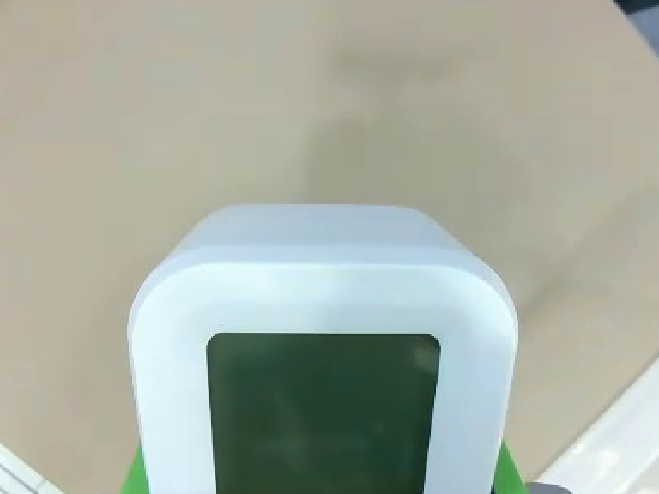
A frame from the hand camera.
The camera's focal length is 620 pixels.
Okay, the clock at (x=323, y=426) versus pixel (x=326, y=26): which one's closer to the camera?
clock at (x=323, y=426)
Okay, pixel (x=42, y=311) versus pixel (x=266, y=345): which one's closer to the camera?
pixel (x=266, y=345)
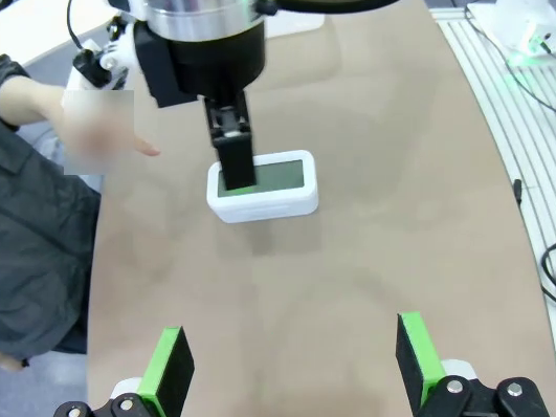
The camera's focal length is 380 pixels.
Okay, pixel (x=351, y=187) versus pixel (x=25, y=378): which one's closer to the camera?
pixel (x=351, y=187)
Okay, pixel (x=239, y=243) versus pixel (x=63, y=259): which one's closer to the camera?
pixel (x=239, y=243)
